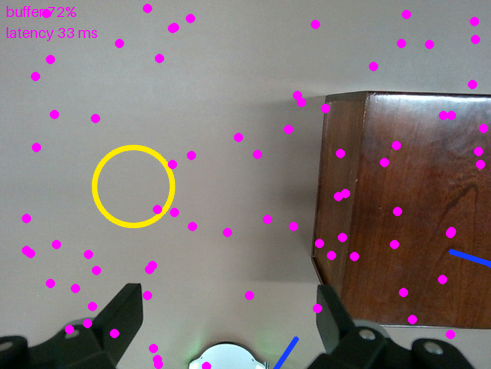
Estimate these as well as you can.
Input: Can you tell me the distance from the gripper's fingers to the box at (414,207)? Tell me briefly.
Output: 339 millimetres away.
